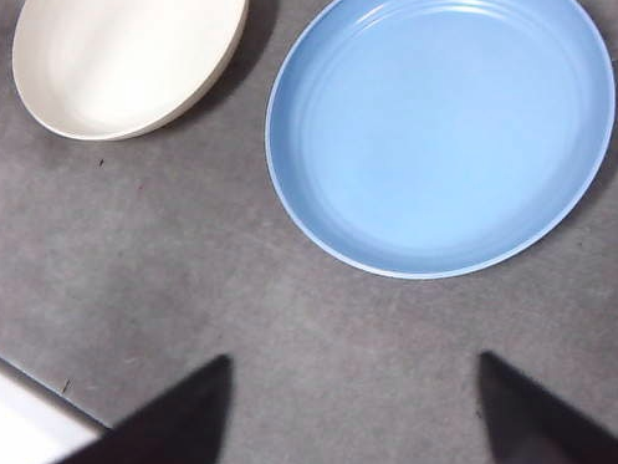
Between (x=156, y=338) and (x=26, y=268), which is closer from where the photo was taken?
(x=156, y=338)

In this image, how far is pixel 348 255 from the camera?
0.32m

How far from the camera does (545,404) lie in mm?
93

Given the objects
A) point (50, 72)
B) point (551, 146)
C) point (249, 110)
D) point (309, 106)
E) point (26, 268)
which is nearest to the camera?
point (551, 146)

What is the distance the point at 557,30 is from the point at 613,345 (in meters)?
0.18

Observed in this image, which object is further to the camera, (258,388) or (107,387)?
(107,387)

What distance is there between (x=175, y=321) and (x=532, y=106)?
0.26 m

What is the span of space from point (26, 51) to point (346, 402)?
37.0cm

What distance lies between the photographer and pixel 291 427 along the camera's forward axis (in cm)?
32.4

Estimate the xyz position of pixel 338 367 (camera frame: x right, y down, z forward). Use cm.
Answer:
(1.7, 7.9, 32.3)

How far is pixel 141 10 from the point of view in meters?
0.45

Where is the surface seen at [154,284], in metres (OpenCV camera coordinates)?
(-0.102, 0.035, 0.383)

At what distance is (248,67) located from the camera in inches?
15.99

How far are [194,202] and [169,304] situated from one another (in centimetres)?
7.1

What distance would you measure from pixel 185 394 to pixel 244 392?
0.811 feet

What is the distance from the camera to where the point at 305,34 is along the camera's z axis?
1.199 feet

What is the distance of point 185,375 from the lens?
35.7 cm

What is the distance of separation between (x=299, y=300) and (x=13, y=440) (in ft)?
0.70

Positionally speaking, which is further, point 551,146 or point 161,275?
point 161,275

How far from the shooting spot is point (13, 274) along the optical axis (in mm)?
428

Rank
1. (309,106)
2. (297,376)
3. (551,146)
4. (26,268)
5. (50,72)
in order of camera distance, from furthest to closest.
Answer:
(50,72) > (26,268) > (309,106) > (297,376) > (551,146)

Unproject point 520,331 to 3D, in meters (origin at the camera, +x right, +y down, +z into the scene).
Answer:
(0.114, 0.054, 0.294)

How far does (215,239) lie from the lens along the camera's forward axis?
376 millimetres
